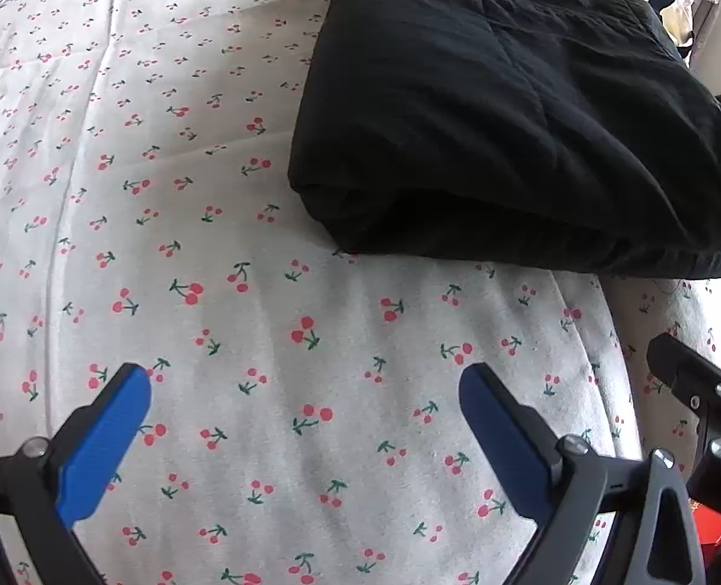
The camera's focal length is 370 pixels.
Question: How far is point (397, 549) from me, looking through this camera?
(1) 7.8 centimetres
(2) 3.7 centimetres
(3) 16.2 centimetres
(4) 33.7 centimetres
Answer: 3

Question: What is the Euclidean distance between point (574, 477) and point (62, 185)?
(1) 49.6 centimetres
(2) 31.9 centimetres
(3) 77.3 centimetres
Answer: 2

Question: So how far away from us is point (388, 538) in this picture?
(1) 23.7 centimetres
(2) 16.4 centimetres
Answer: 2

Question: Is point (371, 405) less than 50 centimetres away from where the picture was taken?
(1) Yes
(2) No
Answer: 1

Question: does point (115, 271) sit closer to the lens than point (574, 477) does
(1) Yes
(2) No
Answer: 2

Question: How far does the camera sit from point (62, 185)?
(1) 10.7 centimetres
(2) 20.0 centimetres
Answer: 2

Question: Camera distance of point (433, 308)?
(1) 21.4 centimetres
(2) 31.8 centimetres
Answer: 1

